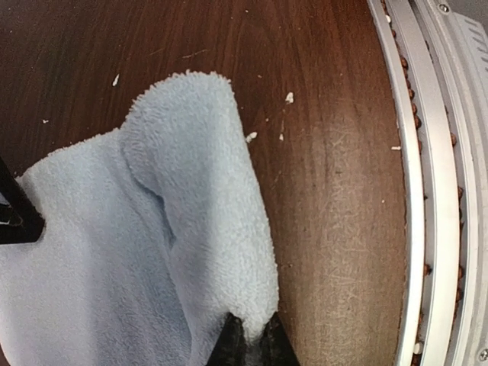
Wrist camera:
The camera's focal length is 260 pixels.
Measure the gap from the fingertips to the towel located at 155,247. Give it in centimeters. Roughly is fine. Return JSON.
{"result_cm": 6}
